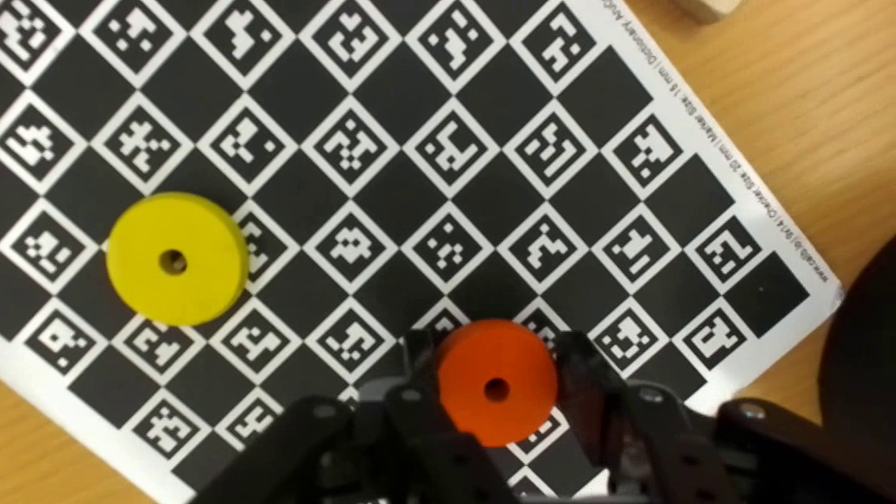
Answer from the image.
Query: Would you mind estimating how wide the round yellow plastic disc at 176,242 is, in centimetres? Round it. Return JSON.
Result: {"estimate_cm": 4}
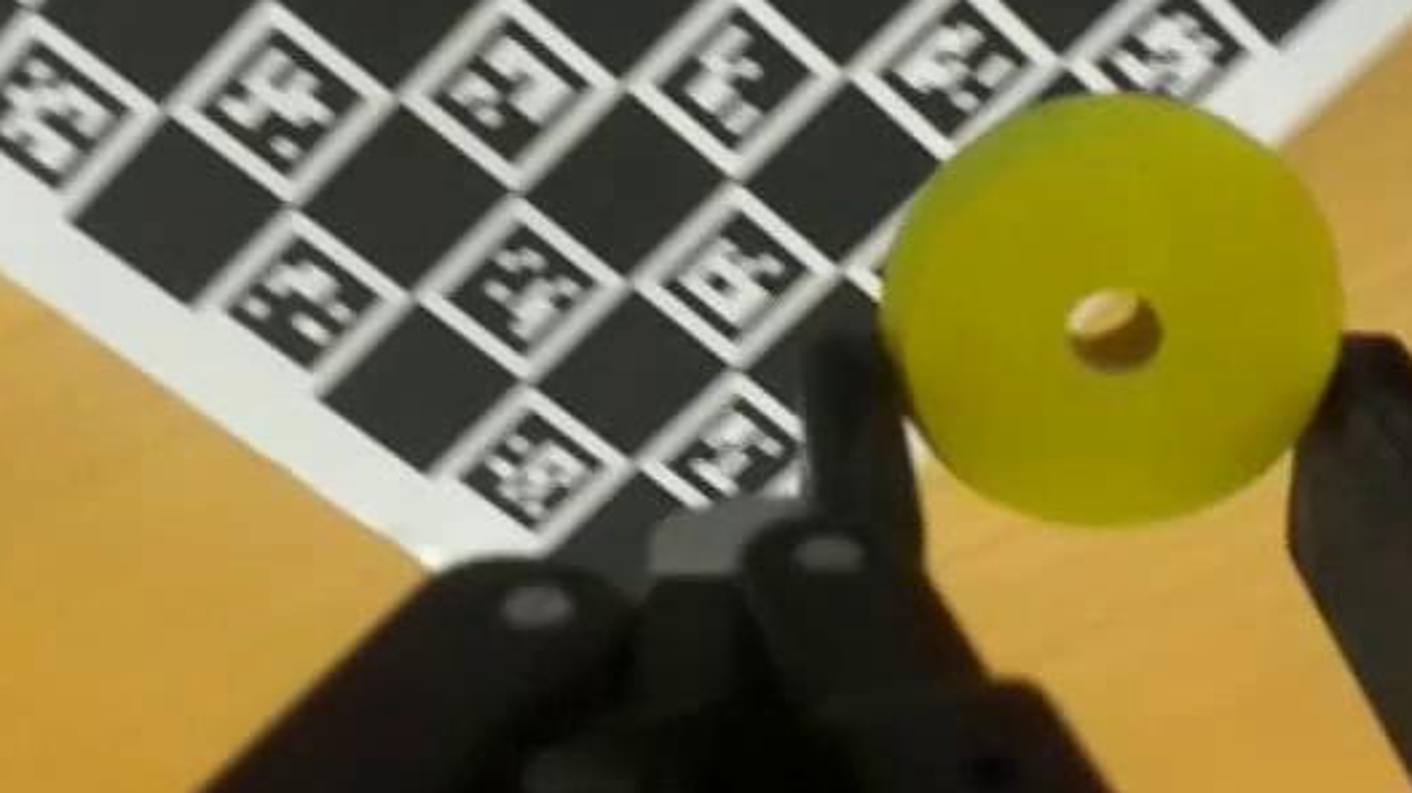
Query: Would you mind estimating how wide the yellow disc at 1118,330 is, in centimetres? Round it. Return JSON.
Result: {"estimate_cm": 4}
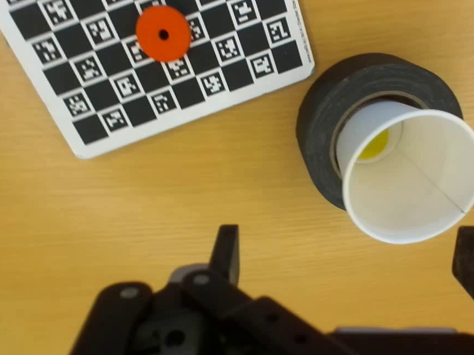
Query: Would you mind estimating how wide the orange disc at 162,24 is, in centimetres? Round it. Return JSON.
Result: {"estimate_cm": 4}
